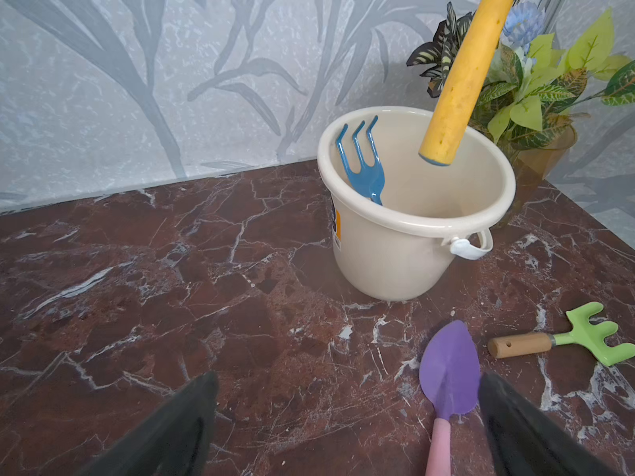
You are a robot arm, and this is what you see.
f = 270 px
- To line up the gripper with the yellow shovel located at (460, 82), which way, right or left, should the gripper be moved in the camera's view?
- right
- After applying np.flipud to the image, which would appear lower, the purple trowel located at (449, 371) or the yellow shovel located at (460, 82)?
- the yellow shovel
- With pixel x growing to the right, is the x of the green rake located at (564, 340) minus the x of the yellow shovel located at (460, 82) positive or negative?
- positive
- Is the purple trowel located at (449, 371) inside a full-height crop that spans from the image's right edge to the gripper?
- yes
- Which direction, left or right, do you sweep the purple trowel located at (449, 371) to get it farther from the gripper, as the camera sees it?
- right
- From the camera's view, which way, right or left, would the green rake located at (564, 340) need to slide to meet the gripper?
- left
